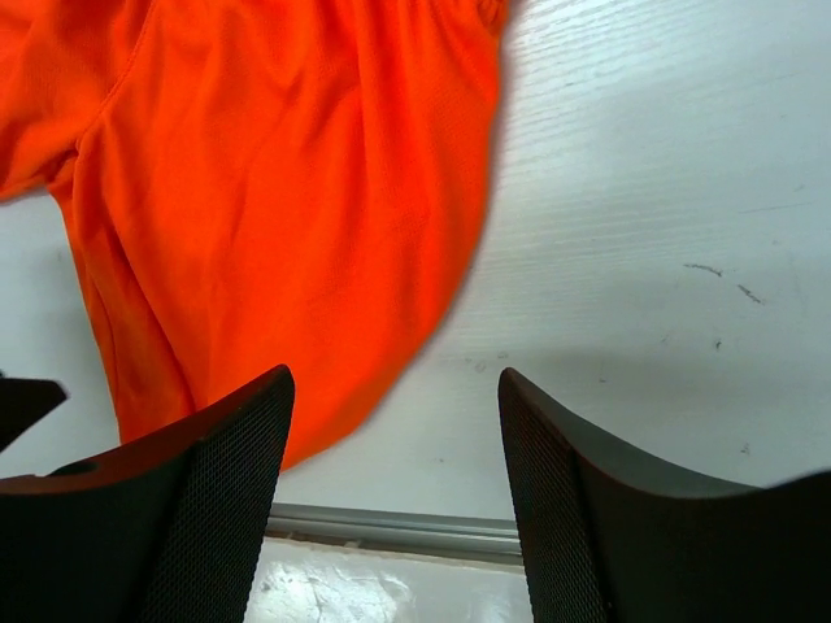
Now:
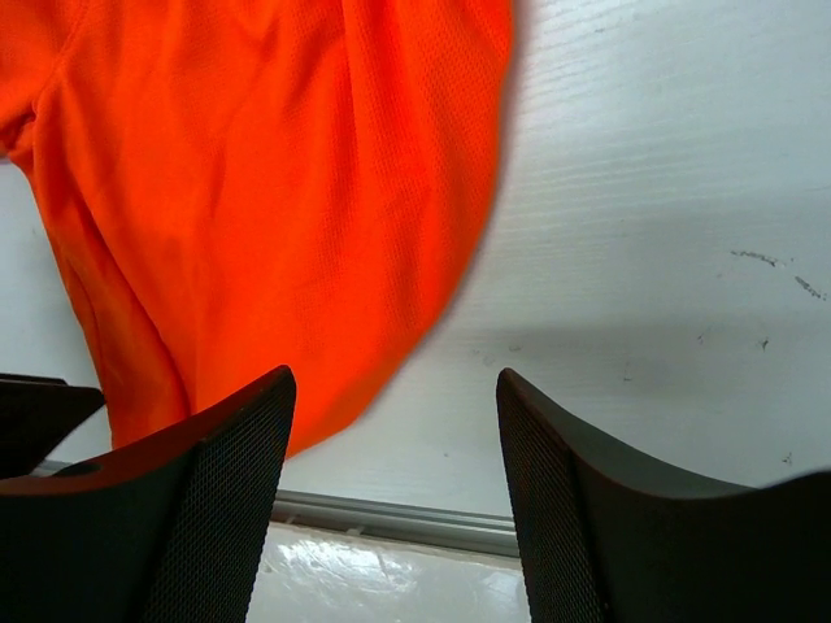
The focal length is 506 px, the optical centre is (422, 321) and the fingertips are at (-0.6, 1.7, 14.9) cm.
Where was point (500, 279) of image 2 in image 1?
[489, 293]
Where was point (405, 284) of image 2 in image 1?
[406, 297]
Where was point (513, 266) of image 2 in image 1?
[500, 281]
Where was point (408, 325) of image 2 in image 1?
[408, 333]
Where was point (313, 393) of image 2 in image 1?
[317, 401]
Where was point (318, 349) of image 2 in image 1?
[325, 359]
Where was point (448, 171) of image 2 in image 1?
[446, 197]
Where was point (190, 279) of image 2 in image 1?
[207, 297]
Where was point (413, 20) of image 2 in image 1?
[418, 72]
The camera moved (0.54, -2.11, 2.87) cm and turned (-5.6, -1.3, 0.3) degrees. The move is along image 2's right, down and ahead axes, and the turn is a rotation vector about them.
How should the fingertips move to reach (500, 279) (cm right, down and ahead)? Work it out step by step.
In image 1: (489, 293)
Lens distortion: small
Without the rotation = (489, 293) rotated by (5.6, 1.3, -0.3) degrees = (501, 242)
Shift in y = 242 − 279 = -37 px
Pixels from centre = 242 − 321 = -79 px
Depth = (focal length × move down − pixels from centre × move ahead) ÷ shift = (506 × (-2.11) − (-79) × 2.87) ÷ (-37) = (-1067.66 − (-226.73)) ÷ (-37) = -840.93 ÷ (-37) = 22.7 cm
Right of the camera = (x − centre x) × depth ÷ focal length = (500 − 422) × 22.7 ÷ 506 = 3.5 cm
Down from the camera = (y − centre y) × depth ÷ focal length = (279 − 321) × 22.7 ÷ 506 = -1.9 cm
Offset = (right, down, depth) − fingertips = (3.5, -1.9, 22.7) − (-0.6, 1.7, 14.9) = (4.1, -3.6, 7.8) cm
Between the fingers? no
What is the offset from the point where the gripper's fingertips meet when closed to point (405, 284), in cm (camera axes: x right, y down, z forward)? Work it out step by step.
In image 1: (406, 297)
Lens distortion: small
Without the rotation = (406, 297) rotated by (5.6, 1.3, -0.3) degrees = (417, 247)
Shift in y = 247 − 284 = -37 px
Pixels from centre = 247 − 321 = -74 px
Depth = (focal length × move down − pixels from centre × move ahead) ÷ shift = (506 × (-2.11) − (-74) × 2.87) ÷ (-37) = (-1067.66 − (-212.38)) ÷ (-37) = -855.28 ÷ (-37) = 23.1 cm
Right of the camera = (x − centre x) × depth ÷ focal length = (405 − 422) × 23.1 ÷ 506 = -0.8 cm
Down from the camera = (y − centre y) × depth ÷ focal length = (284 − 321) × 23.1 ÷ 506 = -1.7 cm
Offset = (right, down, depth) − fingertips = (-0.8, -1.7, 23.1) − (-0.6, 1.7, 14.9) = (-0.2, -3.4, 8.2) cm
Between the fingers? no
